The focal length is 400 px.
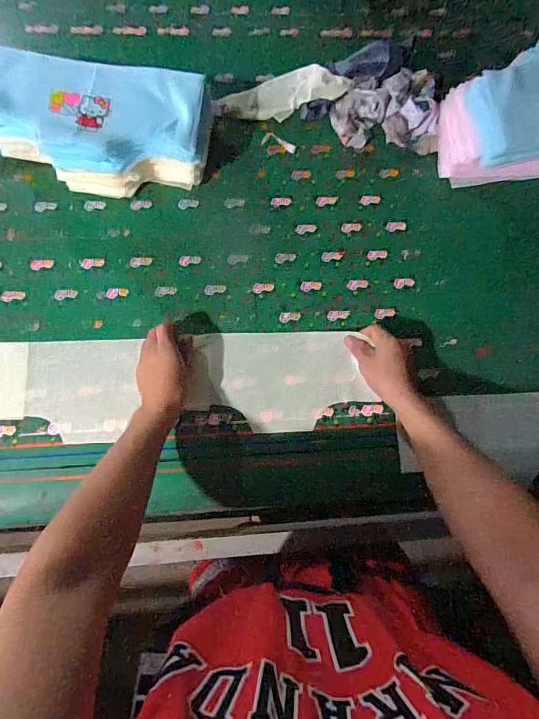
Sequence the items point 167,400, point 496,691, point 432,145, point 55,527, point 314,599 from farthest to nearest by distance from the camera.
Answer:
point 432,145
point 167,400
point 314,599
point 55,527
point 496,691

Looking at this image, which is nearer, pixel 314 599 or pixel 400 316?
pixel 314 599

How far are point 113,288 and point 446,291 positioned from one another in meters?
0.530

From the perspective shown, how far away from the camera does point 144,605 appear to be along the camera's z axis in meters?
0.510

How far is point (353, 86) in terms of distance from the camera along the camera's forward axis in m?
0.685

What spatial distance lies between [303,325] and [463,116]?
42.6 centimetres

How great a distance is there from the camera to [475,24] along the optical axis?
2.567 ft

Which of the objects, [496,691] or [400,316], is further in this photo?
[400,316]

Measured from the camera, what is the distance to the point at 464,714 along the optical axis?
0.250 meters

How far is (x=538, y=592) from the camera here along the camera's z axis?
34.2 cm

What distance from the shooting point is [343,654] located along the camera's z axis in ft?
1.146

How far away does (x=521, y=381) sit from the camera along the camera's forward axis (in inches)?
23.94

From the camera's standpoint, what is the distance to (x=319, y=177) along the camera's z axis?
689 mm

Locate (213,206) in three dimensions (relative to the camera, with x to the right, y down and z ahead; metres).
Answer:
(-0.093, -0.253, 0.666)

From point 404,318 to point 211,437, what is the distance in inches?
14.05

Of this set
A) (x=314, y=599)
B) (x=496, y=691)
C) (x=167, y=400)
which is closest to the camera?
(x=496, y=691)

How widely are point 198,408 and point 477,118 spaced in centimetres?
61.9

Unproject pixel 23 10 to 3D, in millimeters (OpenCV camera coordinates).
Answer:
(-454, -644, 742)

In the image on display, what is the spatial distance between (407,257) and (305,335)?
22.1cm

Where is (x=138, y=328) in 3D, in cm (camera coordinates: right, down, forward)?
(-20.1, -4.7, 61.5)

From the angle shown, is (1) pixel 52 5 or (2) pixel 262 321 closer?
(2) pixel 262 321

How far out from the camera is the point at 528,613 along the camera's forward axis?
34.0cm

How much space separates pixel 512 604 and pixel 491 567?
0.108 feet
